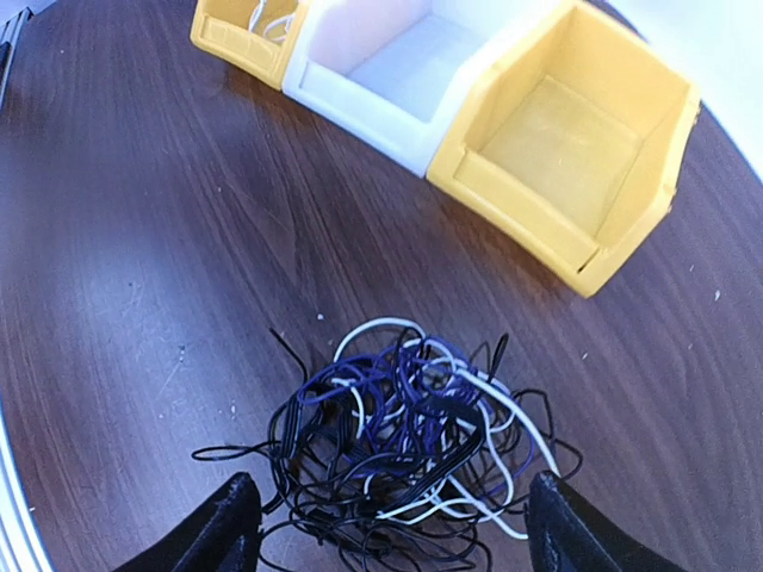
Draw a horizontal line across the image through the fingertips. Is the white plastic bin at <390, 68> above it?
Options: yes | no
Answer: yes
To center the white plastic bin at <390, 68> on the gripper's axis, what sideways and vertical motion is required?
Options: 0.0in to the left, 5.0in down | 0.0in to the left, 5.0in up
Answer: 0.0in to the left, 5.0in up
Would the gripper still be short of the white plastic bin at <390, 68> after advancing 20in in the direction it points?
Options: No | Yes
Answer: No
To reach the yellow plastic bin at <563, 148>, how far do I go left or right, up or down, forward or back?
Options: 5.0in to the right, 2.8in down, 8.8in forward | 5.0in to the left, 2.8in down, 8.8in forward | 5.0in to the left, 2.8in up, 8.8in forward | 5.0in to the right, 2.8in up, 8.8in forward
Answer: 5.0in to the right, 2.8in up, 8.8in forward
